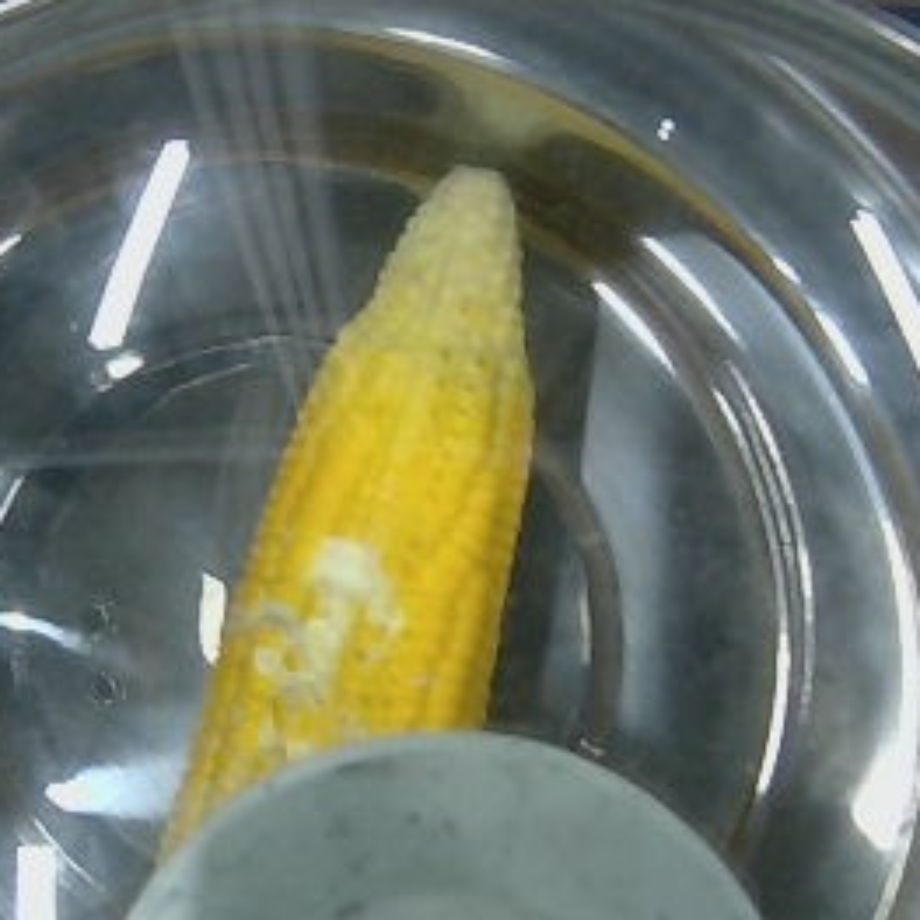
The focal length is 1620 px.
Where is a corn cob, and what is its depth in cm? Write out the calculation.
Pixel: (365, 606)
Opposite edges: (271, 498), (510, 565)
Size in the image = √((510 − 271)² + (565 − 498)²) = 248 px
Actual size ≈ 4.3 cm
Distance from the camera = focal length × actual size / size in the image = 1620 × 4.3 / 248 = 28.1 cm
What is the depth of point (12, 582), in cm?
29.2
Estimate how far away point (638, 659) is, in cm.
29.2
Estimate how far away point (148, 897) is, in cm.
15.7
